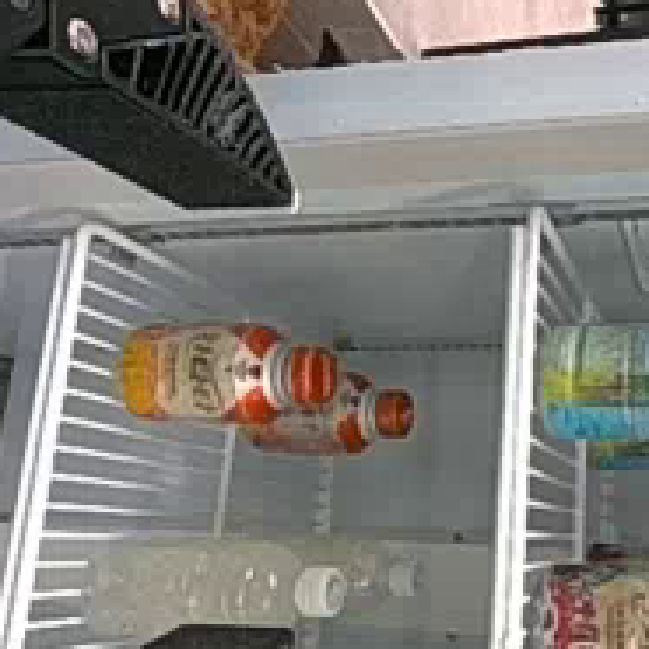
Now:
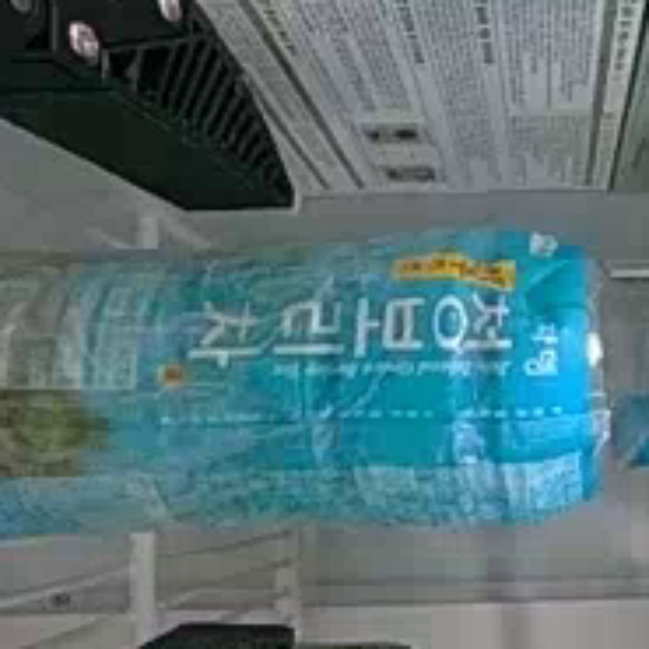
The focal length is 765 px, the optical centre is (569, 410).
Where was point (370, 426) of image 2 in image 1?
out of view
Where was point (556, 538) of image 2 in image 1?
out of view
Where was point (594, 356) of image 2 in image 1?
out of view
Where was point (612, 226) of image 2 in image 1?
out of view
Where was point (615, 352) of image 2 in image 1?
out of view
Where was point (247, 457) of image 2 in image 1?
out of view
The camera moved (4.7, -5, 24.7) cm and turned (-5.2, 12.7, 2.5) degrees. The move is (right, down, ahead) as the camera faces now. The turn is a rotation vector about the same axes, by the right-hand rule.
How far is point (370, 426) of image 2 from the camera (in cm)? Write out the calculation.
Same point in image 1: out of view, so can't triangulate
Depth by eye: about 14.4 cm
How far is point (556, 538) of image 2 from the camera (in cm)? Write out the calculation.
Same point in image 1: out of view, so can't triangulate
Depth by eye: about 46.8 cm
